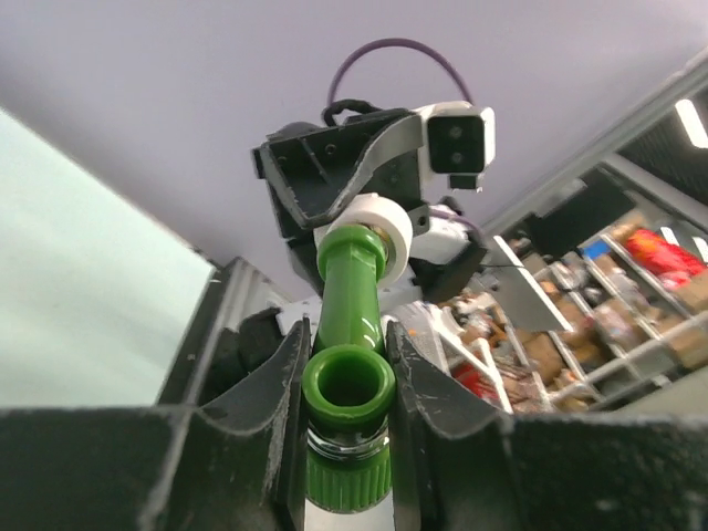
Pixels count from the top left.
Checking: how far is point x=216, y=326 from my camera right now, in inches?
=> approx. 28.4 in
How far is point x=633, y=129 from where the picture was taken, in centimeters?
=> approx. 79.3 cm
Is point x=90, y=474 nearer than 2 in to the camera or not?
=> yep
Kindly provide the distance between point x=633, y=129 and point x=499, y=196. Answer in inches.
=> approx. 10.4 in
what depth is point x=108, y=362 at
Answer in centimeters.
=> approx. 53.8 cm
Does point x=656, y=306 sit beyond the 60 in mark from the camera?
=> yep
